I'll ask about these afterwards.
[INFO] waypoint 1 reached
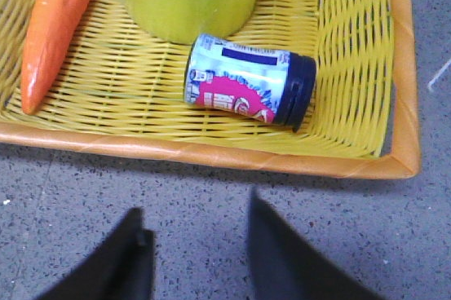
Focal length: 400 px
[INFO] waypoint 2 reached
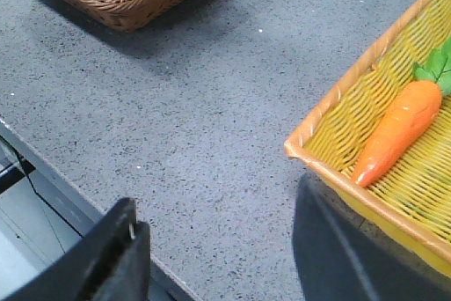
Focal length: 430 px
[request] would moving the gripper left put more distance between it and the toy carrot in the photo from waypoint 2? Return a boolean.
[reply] True
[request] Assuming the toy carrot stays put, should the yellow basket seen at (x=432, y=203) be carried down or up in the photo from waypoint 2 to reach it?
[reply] Up
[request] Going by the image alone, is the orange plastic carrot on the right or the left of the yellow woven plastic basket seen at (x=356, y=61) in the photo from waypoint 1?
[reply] Left
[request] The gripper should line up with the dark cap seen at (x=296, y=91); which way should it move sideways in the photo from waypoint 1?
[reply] Right
